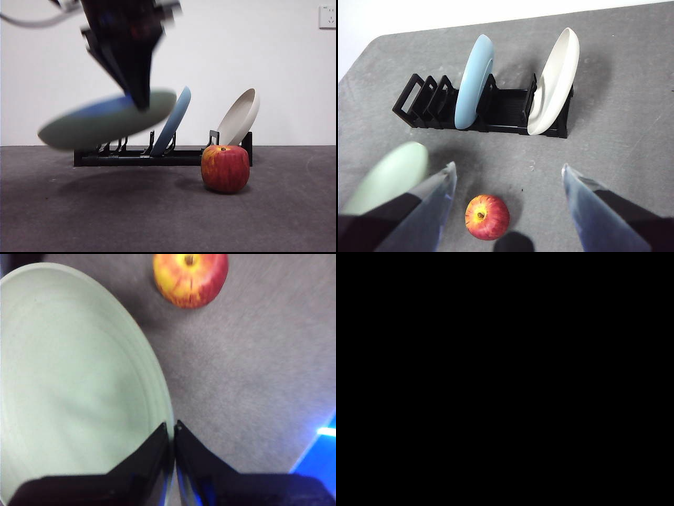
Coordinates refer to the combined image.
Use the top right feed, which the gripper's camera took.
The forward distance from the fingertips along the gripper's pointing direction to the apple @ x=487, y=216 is 17.9 centimetres.
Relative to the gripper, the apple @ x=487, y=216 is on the left.
